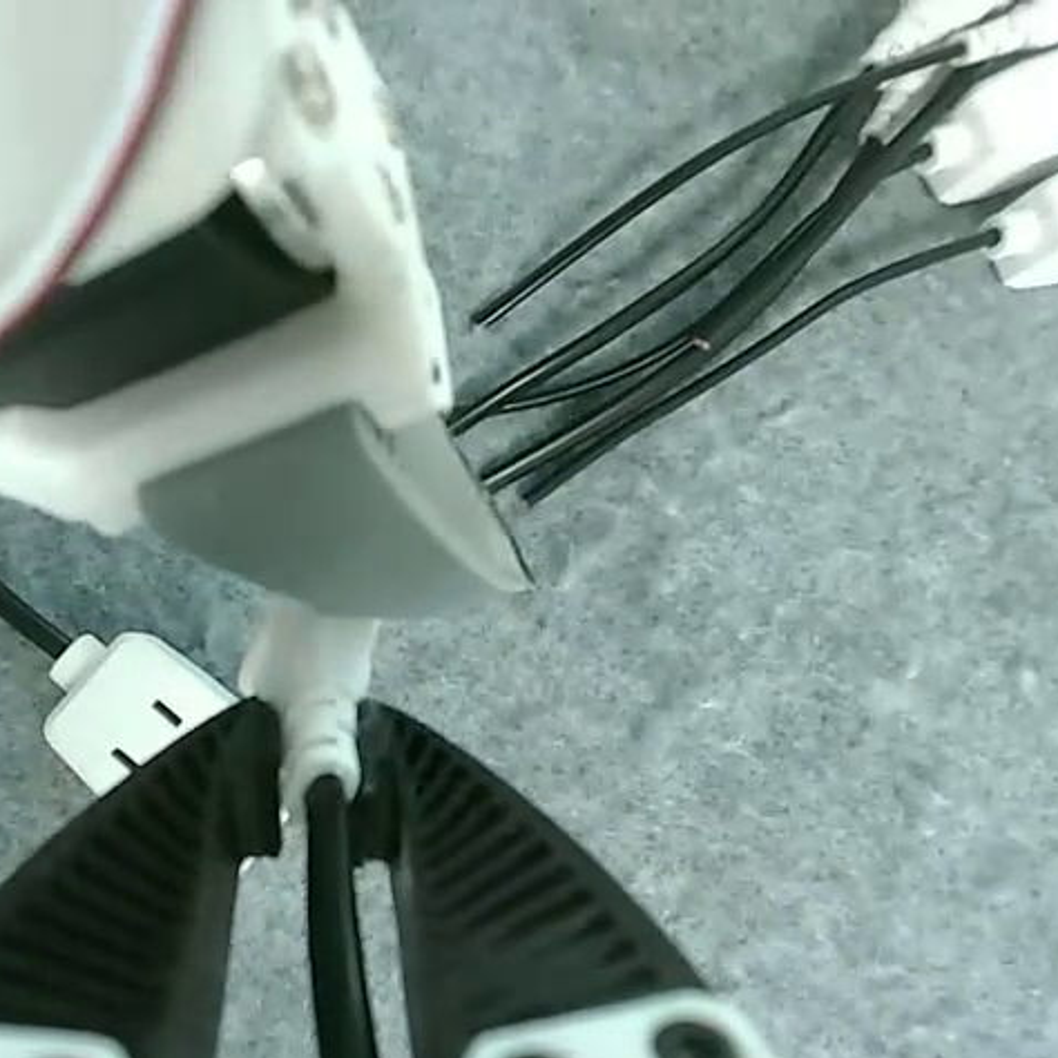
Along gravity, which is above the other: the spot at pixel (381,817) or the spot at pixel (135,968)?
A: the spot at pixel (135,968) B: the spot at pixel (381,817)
A

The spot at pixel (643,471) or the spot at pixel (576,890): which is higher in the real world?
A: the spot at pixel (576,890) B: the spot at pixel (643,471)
A

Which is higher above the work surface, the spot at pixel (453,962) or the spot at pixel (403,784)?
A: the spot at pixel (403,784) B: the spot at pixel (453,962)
B

